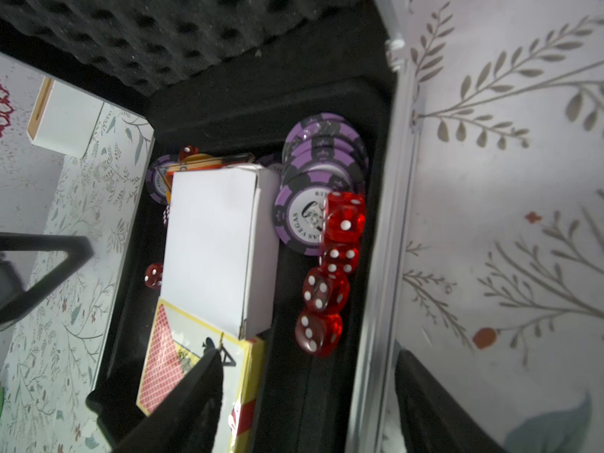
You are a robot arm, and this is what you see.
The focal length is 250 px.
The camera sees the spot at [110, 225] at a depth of 321 millimeters.
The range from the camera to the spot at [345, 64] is 121 millimeters.
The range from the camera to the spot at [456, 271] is 102 millimeters.
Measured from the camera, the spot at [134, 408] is 175 millimeters away.
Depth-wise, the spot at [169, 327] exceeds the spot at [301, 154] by 45 millimeters.
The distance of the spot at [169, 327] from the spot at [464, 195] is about 179 millimeters.
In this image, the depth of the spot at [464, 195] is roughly 105 millimeters.
